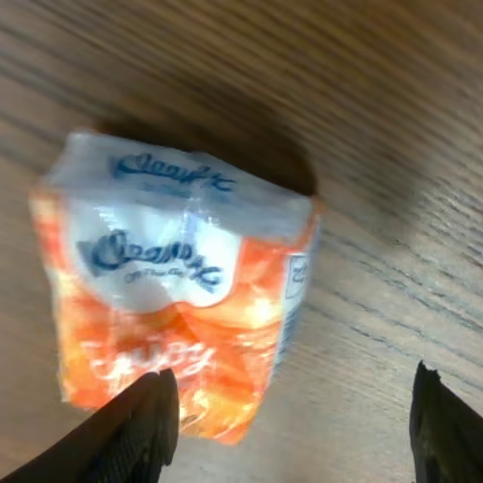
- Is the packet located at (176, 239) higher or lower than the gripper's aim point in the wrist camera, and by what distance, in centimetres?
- Up: 3.7 cm
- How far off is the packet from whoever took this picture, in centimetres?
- 8.2 cm
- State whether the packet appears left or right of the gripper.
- Left
